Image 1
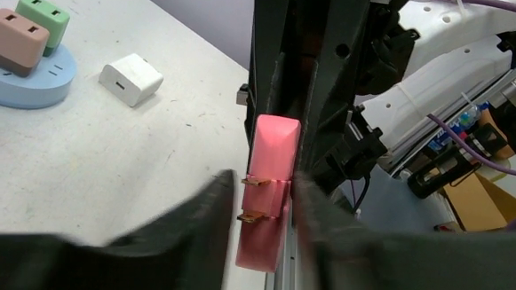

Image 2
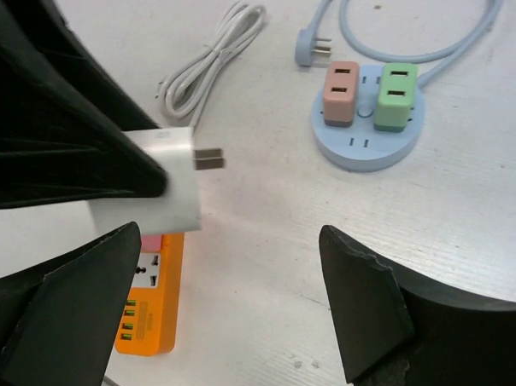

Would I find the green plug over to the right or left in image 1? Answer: Left
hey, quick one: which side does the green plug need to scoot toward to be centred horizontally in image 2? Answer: Left
